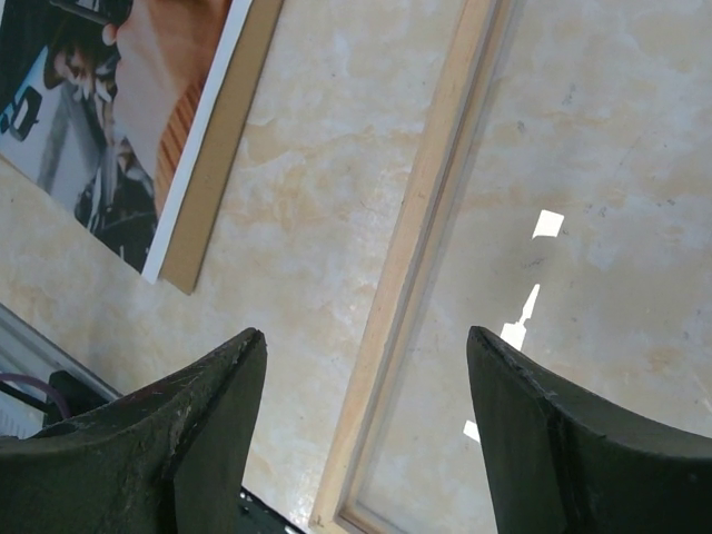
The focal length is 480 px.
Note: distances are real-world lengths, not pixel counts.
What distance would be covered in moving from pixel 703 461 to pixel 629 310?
20.2 centimetres

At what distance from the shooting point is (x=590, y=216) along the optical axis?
225 millimetres

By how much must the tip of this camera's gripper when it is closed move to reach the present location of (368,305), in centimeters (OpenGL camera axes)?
(0.5, -0.2, -14.3)

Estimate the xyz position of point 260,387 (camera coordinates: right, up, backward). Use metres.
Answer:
(-0.028, -0.036, -0.143)

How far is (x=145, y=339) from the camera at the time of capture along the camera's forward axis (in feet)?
1.306

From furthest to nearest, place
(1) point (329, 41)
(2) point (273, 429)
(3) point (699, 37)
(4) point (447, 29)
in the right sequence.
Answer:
(2) point (273, 429) > (1) point (329, 41) > (4) point (447, 29) > (3) point (699, 37)

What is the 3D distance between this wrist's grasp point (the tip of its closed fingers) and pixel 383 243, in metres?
0.139

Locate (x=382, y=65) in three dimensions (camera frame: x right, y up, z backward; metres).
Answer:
(0.015, 0.115, -0.273)

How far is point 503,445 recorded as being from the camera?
4.27 inches

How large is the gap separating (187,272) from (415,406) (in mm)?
196

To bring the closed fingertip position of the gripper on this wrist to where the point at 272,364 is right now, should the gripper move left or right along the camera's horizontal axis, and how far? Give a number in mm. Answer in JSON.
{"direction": "left", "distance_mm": 61}

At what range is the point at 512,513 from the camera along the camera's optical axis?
0.102m

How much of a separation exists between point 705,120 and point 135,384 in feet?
1.404

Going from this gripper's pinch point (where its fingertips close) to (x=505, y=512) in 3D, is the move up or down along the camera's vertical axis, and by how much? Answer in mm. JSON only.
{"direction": "down", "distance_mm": 34}

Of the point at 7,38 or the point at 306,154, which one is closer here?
the point at 306,154

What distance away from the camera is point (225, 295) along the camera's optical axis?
0.350 metres

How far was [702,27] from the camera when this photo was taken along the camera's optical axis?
19.7cm

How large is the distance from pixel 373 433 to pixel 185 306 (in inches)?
6.88

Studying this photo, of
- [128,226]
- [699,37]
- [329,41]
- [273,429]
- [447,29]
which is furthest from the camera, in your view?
[128,226]

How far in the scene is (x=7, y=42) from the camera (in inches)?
17.94

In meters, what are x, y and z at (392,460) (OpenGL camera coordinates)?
(0.022, -0.117, -0.290)

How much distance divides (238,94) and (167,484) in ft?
0.962

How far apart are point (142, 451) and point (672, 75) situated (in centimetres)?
24.3

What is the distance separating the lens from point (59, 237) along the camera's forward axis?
0.447 metres

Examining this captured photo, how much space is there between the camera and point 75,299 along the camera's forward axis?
17.40 inches

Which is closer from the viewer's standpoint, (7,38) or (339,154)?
(339,154)

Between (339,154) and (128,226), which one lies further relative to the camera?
(128,226)
